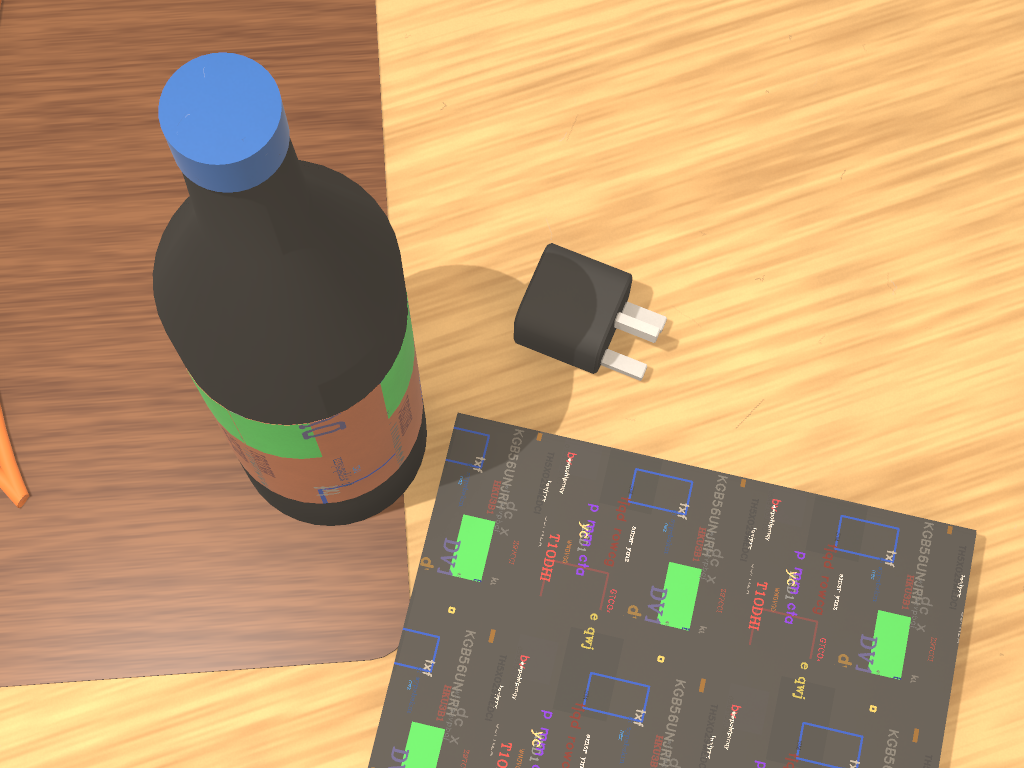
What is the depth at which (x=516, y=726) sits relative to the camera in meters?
0.67

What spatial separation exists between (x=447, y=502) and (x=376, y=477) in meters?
0.04

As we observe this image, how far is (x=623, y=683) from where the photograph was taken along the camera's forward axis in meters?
0.68

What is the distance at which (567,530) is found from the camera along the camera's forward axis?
2.279ft

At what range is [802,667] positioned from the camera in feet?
2.23

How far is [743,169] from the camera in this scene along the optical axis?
75.8 cm

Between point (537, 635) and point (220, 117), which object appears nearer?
point (220, 117)

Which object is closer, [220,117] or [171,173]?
[220,117]

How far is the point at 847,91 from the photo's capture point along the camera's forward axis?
30.27 inches

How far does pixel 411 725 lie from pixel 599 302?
179 mm

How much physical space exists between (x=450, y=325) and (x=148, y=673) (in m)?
0.18

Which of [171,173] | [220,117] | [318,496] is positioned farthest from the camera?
[171,173]

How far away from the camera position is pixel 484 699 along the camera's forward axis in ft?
2.22

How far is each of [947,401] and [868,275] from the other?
62mm

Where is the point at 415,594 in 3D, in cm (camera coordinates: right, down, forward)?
(-3.7, 8.1, 68.7)

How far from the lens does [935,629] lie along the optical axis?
0.68 meters

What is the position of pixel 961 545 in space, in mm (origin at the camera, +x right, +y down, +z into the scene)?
(175, 63, 694)
